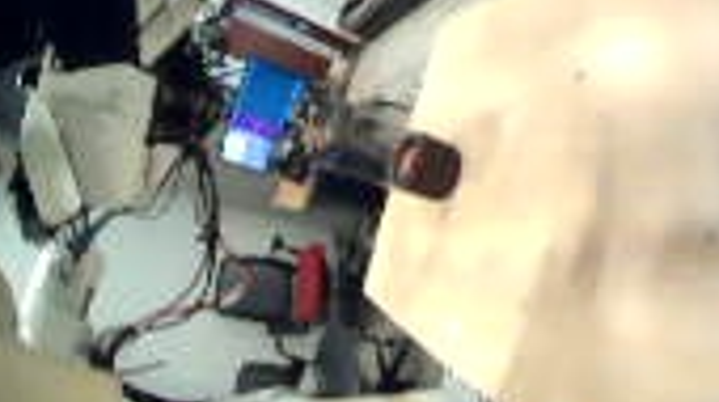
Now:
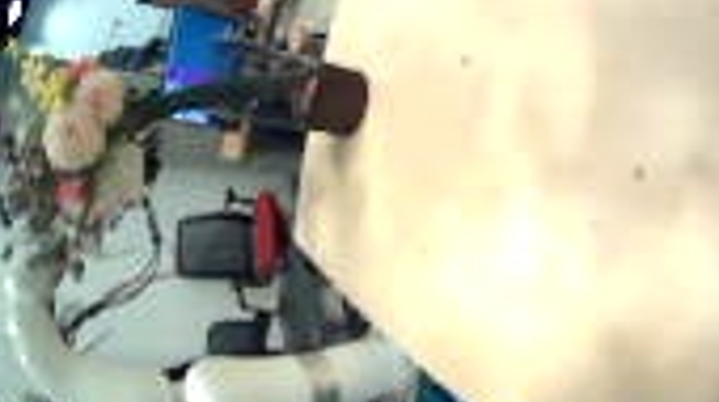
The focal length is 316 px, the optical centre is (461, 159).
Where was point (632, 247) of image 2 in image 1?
[700, 291]
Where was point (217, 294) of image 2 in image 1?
[252, 336]
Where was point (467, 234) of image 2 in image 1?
[559, 288]
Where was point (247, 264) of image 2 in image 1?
[286, 311]
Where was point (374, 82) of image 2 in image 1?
[464, 156]
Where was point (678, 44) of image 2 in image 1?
out of view
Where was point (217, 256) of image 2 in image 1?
[258, 299]
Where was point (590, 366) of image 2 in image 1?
[666, 391]
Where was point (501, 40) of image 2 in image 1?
[590, 129]
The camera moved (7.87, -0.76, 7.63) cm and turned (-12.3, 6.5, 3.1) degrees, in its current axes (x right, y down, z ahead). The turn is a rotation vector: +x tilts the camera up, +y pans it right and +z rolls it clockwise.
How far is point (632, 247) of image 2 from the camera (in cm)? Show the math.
In image 1: (700, 291)
Lens distortion: too large to triangulate
Depth by eye ~ 21.6 cm
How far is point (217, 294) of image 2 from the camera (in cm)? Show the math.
In image 1: (252, 336)
Lens distortion: too large to triangulate
Depth by eye ~ 160.4 cm
